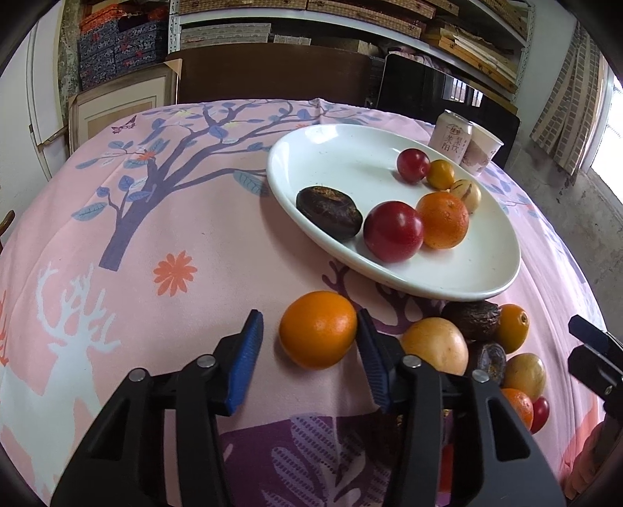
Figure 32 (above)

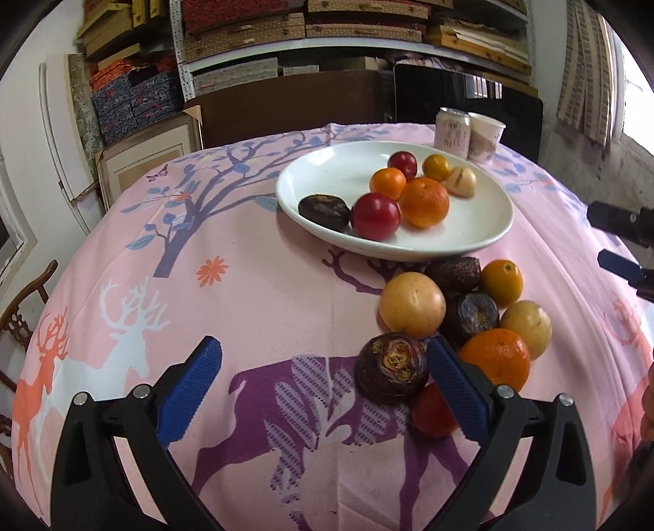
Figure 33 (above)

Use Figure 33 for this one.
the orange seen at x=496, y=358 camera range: 98 millimeters
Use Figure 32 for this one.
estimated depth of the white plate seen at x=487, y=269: 169 millimeters
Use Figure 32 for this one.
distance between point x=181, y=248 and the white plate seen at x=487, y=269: 251 millimeters
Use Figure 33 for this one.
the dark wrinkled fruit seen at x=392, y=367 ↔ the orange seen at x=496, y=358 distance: 56 millimeters
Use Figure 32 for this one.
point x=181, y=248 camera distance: 154 millimeters
